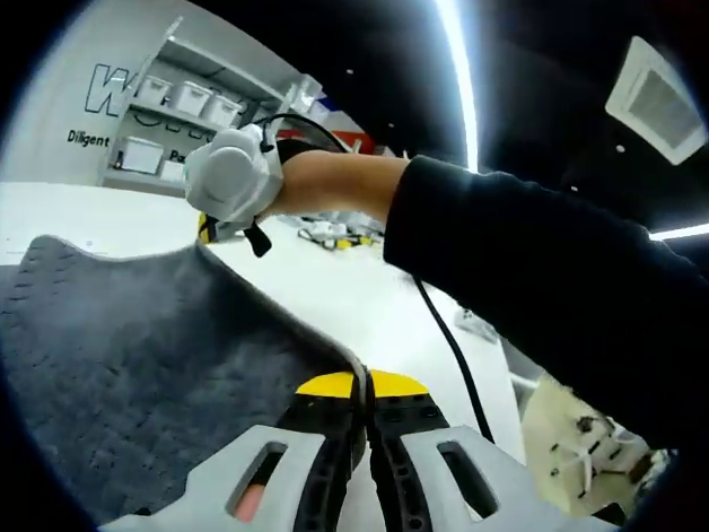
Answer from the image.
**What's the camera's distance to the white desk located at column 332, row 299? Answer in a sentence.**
Looking through the camera, the white desk located at column 332, row 299 is about 0.43 m away.

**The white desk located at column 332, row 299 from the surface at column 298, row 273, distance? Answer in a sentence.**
The distance separating the white desk located at column 332, row 299 and the surface at column 298, row 273 is roughly 0.11 m.

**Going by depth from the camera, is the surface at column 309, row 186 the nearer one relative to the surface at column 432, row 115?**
yes

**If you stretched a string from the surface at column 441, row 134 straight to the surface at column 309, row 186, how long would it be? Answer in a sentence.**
The straight-line distance between the surface at column 441, row 134 and the surface at column 309, row 186 is 4.30 m.

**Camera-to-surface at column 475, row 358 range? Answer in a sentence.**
From where the picture was taken, the surface at column 475, row 358 is about 0.38 m away.

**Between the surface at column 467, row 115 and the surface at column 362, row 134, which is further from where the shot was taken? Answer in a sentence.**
Comparing the surface at column 467, row 115 and the surface at column 362, row 134, the more distant object is the surface at column 362, row 134.

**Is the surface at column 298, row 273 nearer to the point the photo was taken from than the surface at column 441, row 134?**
yes

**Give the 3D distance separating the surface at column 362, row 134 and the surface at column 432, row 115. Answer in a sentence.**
From the surface at column 362, row 134 to the surface at column 432, row 115 it is 1.68 m.

